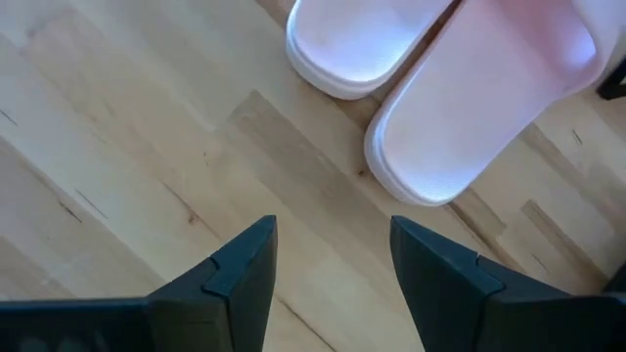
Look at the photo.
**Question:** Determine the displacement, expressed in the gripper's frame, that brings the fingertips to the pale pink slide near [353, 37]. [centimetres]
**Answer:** Go 1.5 cm to the right, 6.7 cm up and 11.9 cm forward.

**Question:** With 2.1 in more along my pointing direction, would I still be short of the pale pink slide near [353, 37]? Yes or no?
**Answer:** Yes.

